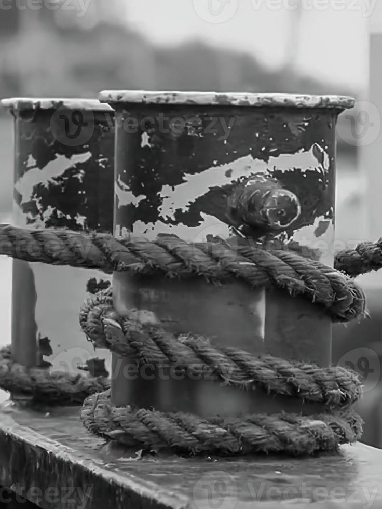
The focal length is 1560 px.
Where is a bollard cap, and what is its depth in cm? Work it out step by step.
Pixel: (225, 98)
Edge pixels: (98, 96), (354, 103)
Span in pixels = √((354 − 98)² + (103 − 96)²) = 256 px
Physical span ≈ 24.0 cm
Depth = focal length × physical span ÷ span in pixels = 1560 × 24.0 ÷ 256 = 146.2 cm
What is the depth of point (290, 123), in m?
1.483
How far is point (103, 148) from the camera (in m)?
1.733
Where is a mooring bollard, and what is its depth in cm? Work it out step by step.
Pixel: (224, 205)
Edge pixels: (214, 413), (232, 96)
Span in pixels = √((232 − 214)² + (413 − 96)²) = 318 px
Physical span ≈ 30.0 cm
Depth = focal length × physical span ÷ span in pixels = 1560 × 30.0 ÷ 318 = 147.2 cm
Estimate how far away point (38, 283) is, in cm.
175.1
